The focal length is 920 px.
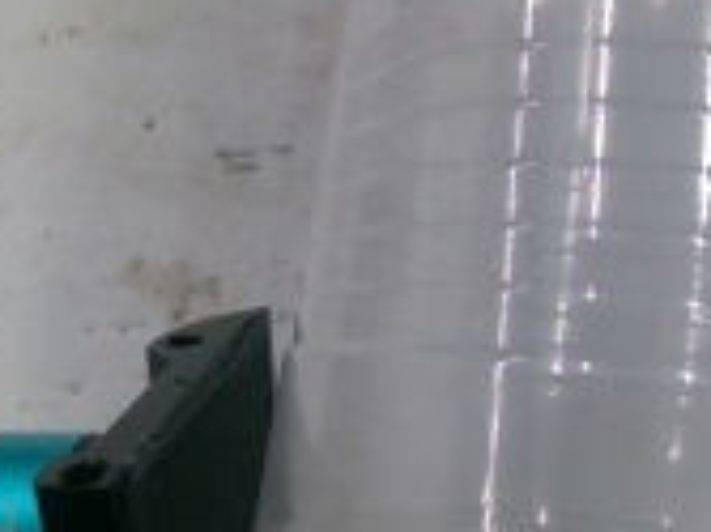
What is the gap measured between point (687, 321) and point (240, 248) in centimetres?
14.0

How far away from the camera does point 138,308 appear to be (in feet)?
0.667

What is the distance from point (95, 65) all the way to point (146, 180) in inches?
1.15

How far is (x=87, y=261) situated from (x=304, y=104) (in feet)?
0.188

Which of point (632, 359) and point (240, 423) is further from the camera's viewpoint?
point (240, 423)

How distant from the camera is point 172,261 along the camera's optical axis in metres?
0.205

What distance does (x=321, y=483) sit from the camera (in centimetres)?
8.4

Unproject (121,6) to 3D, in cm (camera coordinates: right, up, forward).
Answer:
(-5.1, 5.7, 22.1)

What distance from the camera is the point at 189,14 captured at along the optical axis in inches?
8.60

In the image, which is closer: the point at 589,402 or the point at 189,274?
the point at 589,402

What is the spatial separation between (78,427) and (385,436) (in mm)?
133

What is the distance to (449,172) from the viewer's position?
3.22 inches

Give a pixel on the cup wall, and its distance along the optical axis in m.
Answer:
(619, 380), 0.073 m

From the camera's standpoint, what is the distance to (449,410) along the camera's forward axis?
7.7 centimetres

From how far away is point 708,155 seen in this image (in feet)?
0.250

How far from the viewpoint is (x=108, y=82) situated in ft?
0.711

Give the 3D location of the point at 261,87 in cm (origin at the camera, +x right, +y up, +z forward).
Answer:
(-1.9, 3.9, 21.2)

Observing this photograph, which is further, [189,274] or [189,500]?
[189,274]
